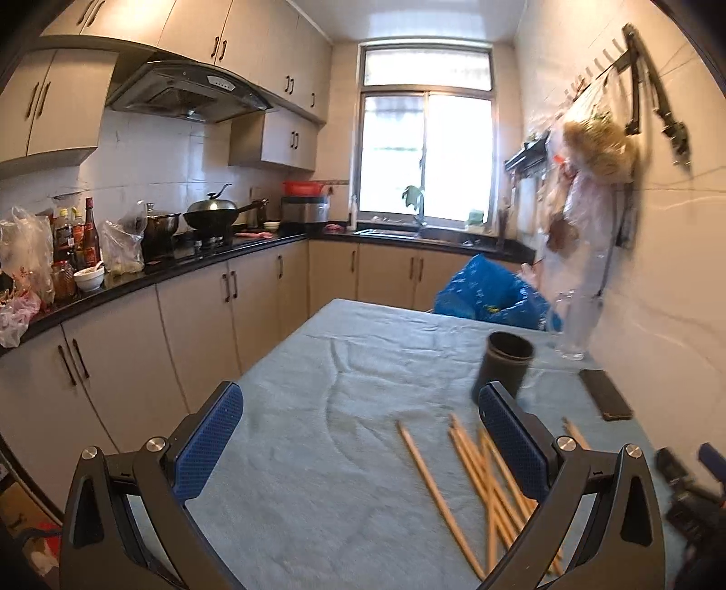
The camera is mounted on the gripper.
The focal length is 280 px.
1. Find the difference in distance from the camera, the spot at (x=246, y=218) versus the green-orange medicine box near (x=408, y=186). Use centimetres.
I can't find the green-orange medicine box in this picture.
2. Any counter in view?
Yes
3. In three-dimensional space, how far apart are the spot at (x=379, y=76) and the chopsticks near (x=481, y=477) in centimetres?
Just about 272.0cm.
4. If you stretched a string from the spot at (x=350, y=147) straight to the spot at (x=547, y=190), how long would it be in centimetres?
Best guess: 158.6cm.
